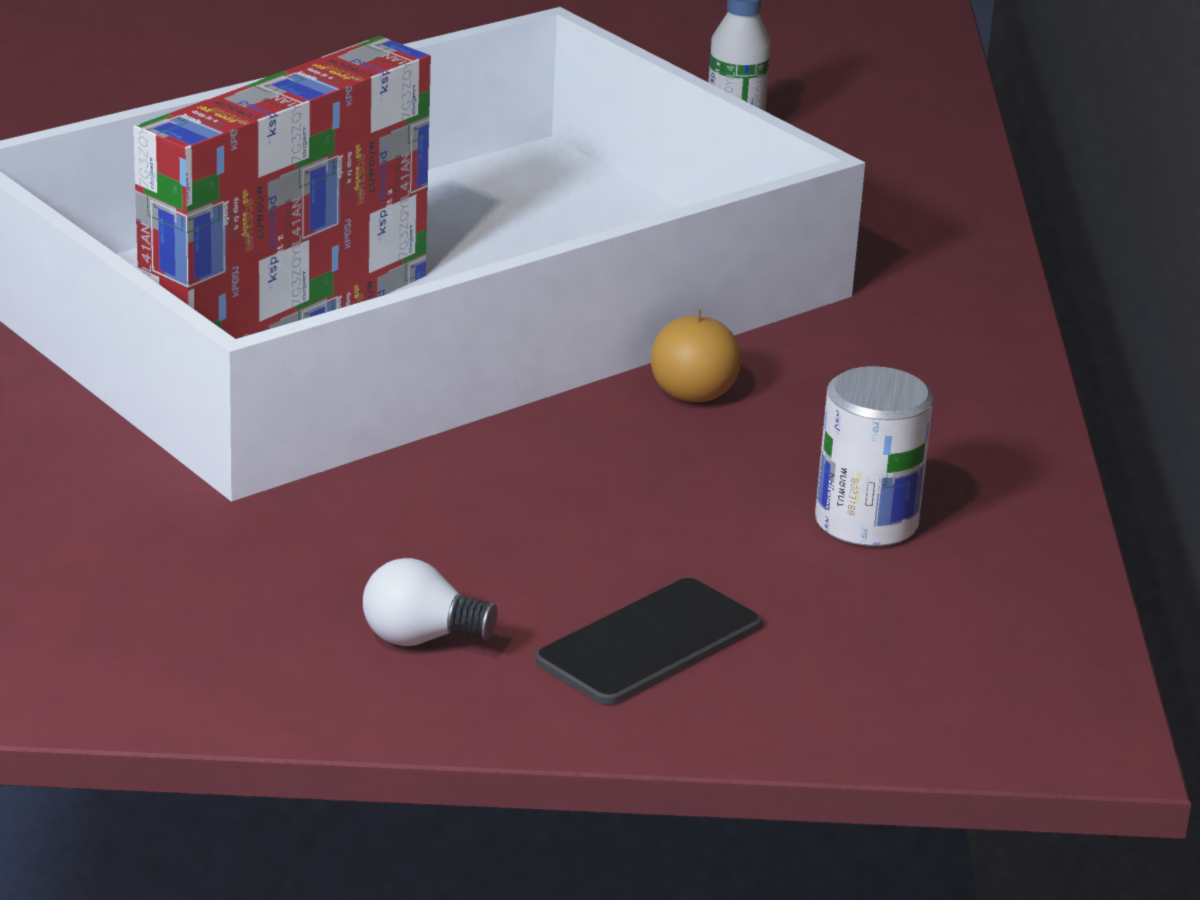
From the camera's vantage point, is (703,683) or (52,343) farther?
(52,343)

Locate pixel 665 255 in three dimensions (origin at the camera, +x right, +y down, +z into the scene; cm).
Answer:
(5.0, -15.0, 232.0)

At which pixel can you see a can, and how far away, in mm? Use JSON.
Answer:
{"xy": [873, 456], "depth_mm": 2091}

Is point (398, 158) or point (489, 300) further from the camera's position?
point (398, 158)

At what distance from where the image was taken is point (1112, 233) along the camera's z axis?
2681 mm

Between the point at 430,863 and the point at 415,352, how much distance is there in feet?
4.03

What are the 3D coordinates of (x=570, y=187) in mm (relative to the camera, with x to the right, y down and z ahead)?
(-26, -229, 2634)

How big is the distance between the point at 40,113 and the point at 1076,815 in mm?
1277

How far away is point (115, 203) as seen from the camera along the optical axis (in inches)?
96.60

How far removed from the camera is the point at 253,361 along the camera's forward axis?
6.896 ft

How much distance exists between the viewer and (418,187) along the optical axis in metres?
2.42

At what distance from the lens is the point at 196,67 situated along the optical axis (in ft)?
9.30

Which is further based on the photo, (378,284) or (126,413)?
(378,284)

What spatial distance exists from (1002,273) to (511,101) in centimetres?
47.1

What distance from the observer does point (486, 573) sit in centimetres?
207.6

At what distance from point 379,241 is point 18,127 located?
1.532ft

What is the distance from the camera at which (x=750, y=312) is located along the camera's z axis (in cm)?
240.9

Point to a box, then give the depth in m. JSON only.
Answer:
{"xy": [290, 190], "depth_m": 2.298}

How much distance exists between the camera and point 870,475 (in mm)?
2098
